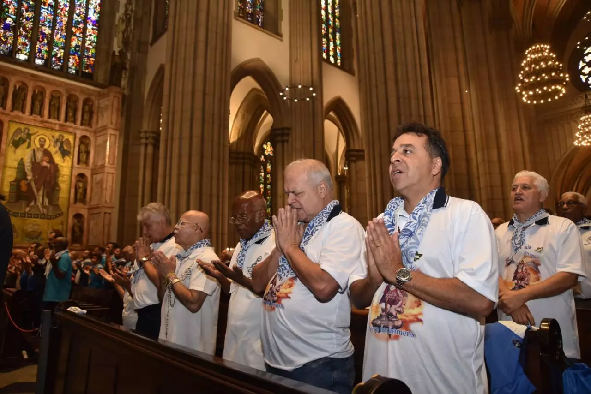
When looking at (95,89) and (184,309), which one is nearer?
(184,309)

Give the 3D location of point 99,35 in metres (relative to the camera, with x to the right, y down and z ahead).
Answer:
(-7.63, -6.29, 16.11)

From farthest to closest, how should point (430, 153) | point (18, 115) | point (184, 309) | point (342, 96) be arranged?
1. point (342, 96)
2. point (18, 115)
3. point (184, 309)
4. point (430, 153)

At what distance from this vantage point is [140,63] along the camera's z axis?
604 inches

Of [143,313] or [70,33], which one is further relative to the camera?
[70,33]

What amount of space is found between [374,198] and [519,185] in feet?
18.6

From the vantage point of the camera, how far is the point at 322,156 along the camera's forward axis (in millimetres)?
13227

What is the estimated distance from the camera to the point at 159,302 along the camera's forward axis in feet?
10.4

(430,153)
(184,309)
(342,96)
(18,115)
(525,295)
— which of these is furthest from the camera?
(342,96)

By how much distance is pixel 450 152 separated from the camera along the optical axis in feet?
36.3

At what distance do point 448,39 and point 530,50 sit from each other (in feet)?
8.99

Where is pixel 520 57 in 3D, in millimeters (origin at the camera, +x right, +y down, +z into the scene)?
(9868, -6123, 18109)

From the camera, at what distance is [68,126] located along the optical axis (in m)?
14.5

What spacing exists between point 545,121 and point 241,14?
1368 centimetres

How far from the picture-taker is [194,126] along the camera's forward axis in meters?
9.23

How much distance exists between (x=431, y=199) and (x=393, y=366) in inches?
22.9

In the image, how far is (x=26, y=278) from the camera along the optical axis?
703cm

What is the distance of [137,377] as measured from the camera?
1669 millimetres

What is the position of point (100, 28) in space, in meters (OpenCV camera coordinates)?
(-7.59, -6.56, 16.11)

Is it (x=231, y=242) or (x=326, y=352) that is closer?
(x=326, y=352)

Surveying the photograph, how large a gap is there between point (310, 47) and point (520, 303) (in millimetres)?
13213

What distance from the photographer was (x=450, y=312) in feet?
4.40

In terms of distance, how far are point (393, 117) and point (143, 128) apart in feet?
32.0
